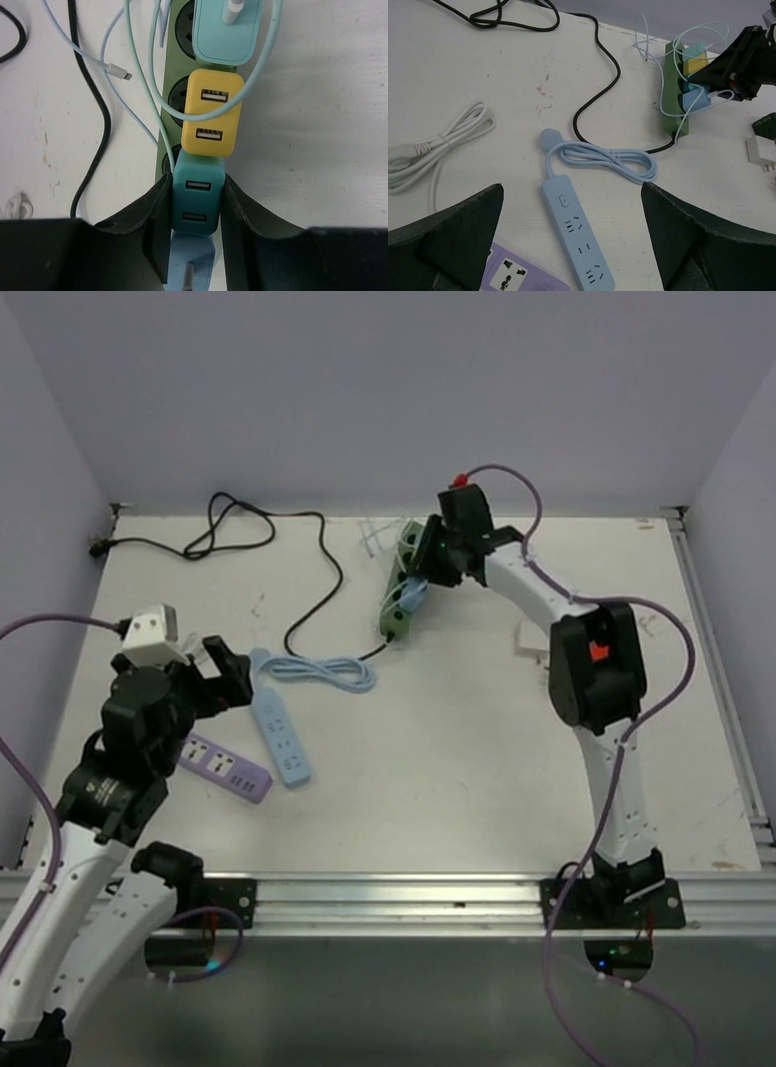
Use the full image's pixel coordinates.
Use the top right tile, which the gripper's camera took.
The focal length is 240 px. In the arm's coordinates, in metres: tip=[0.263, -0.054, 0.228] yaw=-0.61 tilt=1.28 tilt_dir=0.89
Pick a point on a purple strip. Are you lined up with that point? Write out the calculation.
Purple strip: pixel (518, 282)
Going straight down, the gripper lands at: (540, 225)
Offset right in the picture ≈ -0.023 m
Offset up in the picture ≈ -0.070 m
Picture right, in the arm's axes = (cos(yaw), sin(yaw)) = (cos(-0.61), sin(-0.61)) = (0.820, -0.573)
Picture up, in the arm's axes = (-sin(yaw), cos(yaw)) = (0.573, 0.820)
Move = offset right × picture right + offset up × picture up = -0.023 × (0.820, -0.573) + (-0.070) × (0.573, 0.820) = (-0.059, -0.044) m
Target = tip + move = (0.263, -0.054) + (-0.059, -0.044) = (0.204, -0.098) m
Length of the move = √((-0.059)² + (-0.044)²) = 0.074 m
Lined up (within 0.02 m)? 0.074 ≥ 0.02, so no
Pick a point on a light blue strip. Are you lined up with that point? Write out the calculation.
Light blue strip: pixel (577, 242)
Going straight down, the gripper lands at: (540, 225)
Offset right in the picture ≈ 0.049 m
Offset up in the picture ≈ -0.024 m
Picture right, in the arm's axes = (cos(yaw), sin(yaw)) = (cos(-0.61), sin(-0.61)) = (0.820, -0.573)
Picture up, in the arm's axes = (-sin(yaw), cos(yaw)) = (0.573, 0.820)
Move = offset right × picture right + offset up × picture up = 0.049 × (0.820, -0.573) + (-0.024) × (0.573, 0.820) = (0.026, -0.048) m
Target = tip + move = (0.263, -0.054) + (0.026, -0.048) = (0.289, -0.102) m
Length of the move = √(0.026² + (-0.048)²) = 0.055 m
Lined up (within 0.02 m)? 0.055 ≥ 0.02, so no
